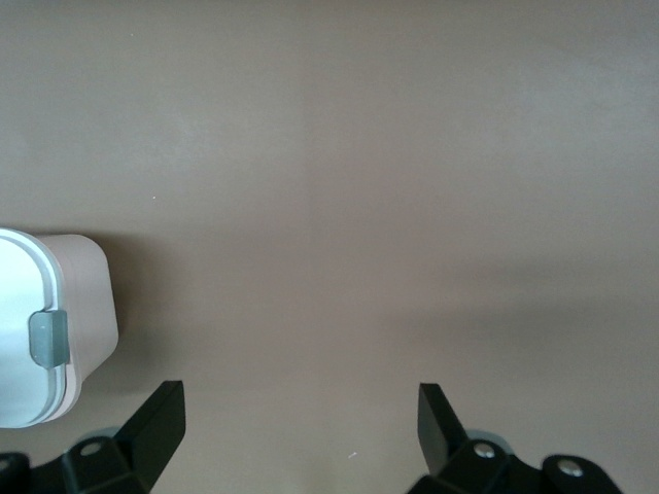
(1) Work out how far left or right the lid @ column 33, row 318 is from the claw.
Solution: 31.5 cm left
(2) Is the gripper going to be short of the lid @ column 33, row 318 even after moving 20 cm in the direction it points? (yes/no)
Solution: Yes
